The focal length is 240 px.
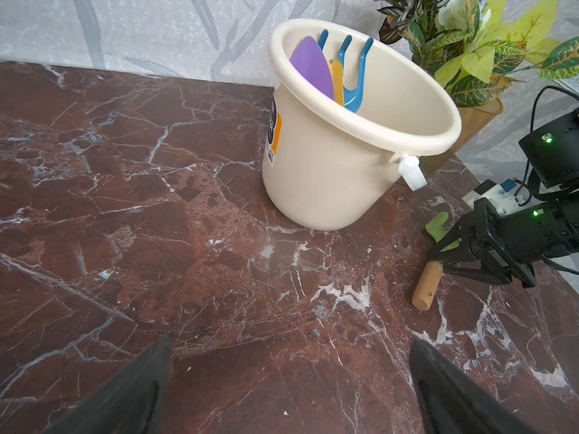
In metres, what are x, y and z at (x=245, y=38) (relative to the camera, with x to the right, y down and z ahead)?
(-0.088, -0.337, 0.488)

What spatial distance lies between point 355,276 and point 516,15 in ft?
2.263

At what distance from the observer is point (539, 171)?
0.271 m

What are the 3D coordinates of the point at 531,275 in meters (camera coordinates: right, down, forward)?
(0.300, 0.067, 0.304)

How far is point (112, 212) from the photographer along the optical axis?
11.12 inches

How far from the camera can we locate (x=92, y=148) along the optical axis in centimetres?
32.1

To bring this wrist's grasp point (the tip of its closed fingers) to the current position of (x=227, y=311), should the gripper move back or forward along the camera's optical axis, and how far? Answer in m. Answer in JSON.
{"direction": "forward", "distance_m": 0.166}

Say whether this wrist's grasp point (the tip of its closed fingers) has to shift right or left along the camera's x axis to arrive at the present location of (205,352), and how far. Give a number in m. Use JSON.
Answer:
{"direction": "left", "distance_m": 0.081}

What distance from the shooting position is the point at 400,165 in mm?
205

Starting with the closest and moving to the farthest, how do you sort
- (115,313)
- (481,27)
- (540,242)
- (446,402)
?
1. (446,402)
2. (115,313)
3. (540,242)
4. (481,27)

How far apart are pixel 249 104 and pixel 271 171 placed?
236 mm

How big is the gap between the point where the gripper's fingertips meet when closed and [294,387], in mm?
182

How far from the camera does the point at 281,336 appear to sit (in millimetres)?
264

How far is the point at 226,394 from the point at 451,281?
351mm

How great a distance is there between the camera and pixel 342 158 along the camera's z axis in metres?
0.231

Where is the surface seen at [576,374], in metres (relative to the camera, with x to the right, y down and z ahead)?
(0.413, 0.213, 0.353)

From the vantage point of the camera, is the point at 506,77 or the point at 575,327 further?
the point at 575,327

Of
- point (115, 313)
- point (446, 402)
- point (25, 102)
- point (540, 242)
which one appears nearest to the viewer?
point (446, 402)

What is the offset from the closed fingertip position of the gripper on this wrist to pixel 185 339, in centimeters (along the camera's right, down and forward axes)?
(-10.1, 6.1, 14.1)

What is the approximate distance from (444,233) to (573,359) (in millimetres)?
239

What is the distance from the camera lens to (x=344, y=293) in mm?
314

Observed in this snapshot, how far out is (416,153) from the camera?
0.678 feet

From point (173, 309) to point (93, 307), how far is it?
0.070m

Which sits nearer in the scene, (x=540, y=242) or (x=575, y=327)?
(x=540, y=242)

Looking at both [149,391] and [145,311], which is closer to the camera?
[149,391]

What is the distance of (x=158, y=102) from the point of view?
40.5 centimetres

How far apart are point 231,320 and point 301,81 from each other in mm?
227
